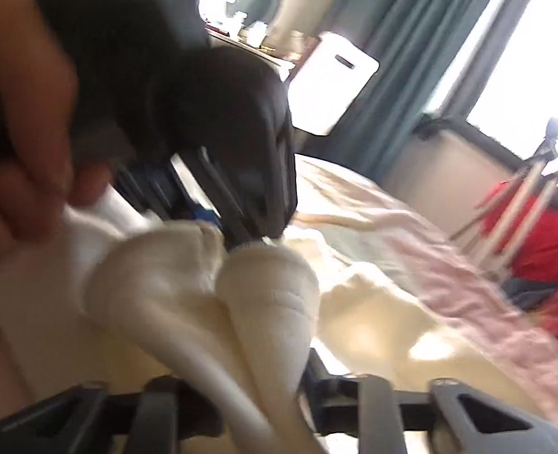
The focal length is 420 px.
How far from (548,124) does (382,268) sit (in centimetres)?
78.9

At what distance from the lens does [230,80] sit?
128mm

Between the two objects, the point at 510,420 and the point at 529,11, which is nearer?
the point at 510,420

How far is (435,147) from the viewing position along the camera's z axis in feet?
5.673

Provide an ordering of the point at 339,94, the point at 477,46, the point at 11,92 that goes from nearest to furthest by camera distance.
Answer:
1. the point at 11,92
2. the point at 339,94
3. the point at 477,46

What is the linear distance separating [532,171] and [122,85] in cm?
116.5

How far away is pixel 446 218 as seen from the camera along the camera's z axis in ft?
5.550

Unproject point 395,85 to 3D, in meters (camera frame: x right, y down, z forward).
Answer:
(0.520, -0.638, 1.749)

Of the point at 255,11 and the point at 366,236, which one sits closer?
the point at 366,236

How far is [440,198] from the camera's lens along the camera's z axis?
67.28 inches

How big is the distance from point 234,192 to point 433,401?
0.359ft

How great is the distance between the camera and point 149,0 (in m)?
0.110

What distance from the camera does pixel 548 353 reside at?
49.8cm

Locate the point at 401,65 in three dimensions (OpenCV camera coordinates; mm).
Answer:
(548, -732, 1721)

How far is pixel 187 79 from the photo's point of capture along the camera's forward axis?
0.132m

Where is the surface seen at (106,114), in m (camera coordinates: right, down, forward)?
(-0.059, -0.040, 0.132)

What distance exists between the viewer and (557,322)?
3.619 feet

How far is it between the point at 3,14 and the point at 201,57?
0.217ft

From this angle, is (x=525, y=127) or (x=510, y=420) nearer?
(x=510, y=420)

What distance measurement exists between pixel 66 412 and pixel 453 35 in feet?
6.335

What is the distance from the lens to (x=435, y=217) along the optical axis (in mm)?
1721

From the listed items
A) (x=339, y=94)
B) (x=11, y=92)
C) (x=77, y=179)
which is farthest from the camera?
(x=339, y=94)

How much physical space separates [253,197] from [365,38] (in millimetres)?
1999
